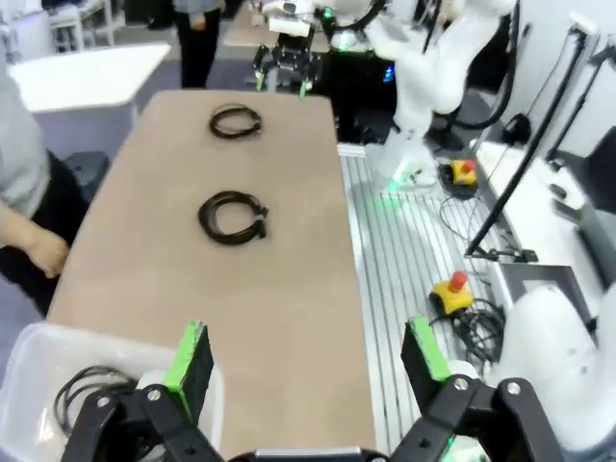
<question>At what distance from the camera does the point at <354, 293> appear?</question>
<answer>About 654 mm</answer>
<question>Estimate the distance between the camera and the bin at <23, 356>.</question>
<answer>About 373 mm</answer>
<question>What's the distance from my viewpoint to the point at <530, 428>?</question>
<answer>About 69 mm</answer>
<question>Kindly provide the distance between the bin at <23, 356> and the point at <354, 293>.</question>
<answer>About 586 mm</answer>
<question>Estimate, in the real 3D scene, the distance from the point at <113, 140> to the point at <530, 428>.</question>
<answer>About 2744 mm</answer>
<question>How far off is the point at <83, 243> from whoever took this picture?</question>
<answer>About 636 mm</answer>
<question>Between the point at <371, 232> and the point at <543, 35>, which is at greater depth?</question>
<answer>The point at <543, 35></answer>
